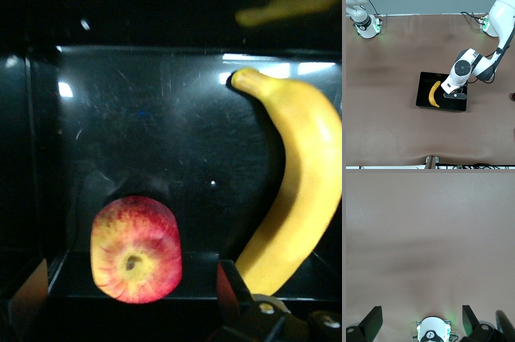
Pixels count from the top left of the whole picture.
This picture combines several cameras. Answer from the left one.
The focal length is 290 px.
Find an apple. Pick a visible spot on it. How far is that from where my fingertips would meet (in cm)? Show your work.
Where the fingertips would meet: pixel (132, 275), depth ≈ 16.4 cm
Apple: pixel (136, 249), depth ≈ 18.8 cm
Forward = object depth − fingertip depth = 18.8 − 16.4 = 2.4 cm
Right of the fingertips ≈ 0.2 cm
Down from the fingertips ≈ -0.8 cm
Distance = √(forward² + right² + down²) = √(2.4² + 0.2² + (-0.8)²) = 2.5 cm
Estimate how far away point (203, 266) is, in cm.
26.2
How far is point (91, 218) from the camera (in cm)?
25.2
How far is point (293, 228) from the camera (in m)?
0.210
